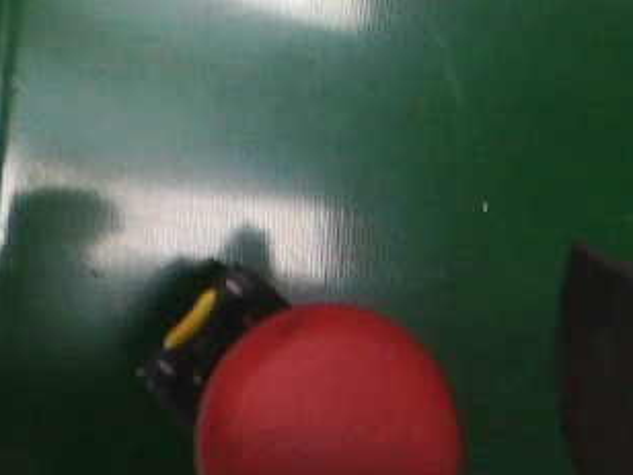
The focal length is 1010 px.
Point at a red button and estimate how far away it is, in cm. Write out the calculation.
Position in the image: (327, 418)
Endpoints: (198, 447), (461, 447)
Span in the image = 461 - 198 = 263 px
Real span: about 3.9 cm
Depth = focal length * real span / span in the image = 1010 * 3.9 / 263 = 15.0 cm
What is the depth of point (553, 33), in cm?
23.2
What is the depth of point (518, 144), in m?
0.229
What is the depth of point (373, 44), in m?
0.227
